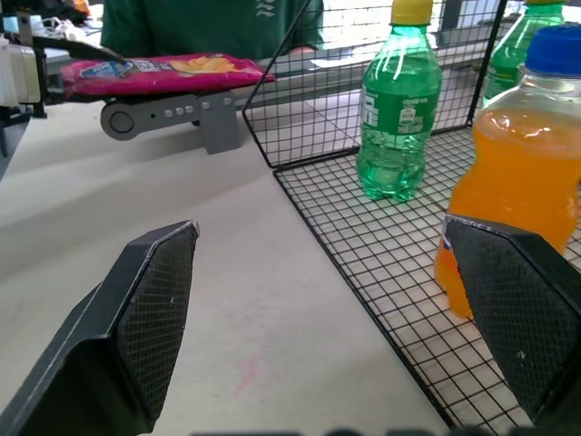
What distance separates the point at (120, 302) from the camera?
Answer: Estimated at 2.5 in.
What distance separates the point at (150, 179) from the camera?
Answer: Estimated at 16.1 in.
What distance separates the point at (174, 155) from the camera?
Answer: Estimated at 17.6 in.
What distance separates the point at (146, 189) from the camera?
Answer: Estimated at 15.6 in.
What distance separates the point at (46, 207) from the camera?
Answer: Estimated at 14.9 in.
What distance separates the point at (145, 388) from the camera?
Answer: Estimated at 2.6 in.
